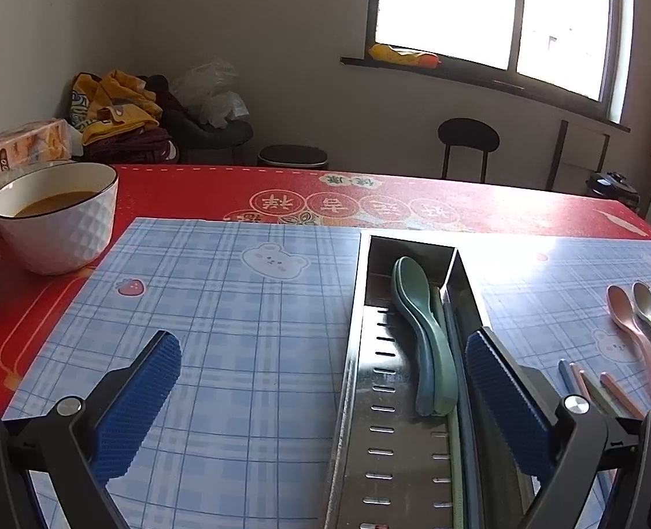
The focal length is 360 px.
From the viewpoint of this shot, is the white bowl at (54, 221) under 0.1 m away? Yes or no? no
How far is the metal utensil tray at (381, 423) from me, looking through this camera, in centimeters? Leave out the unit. 19.9
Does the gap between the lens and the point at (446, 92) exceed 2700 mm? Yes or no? no
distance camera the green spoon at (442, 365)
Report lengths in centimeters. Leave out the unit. 21.2
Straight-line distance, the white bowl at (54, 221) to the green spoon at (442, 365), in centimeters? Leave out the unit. 31.7
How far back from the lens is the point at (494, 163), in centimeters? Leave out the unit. 133.9
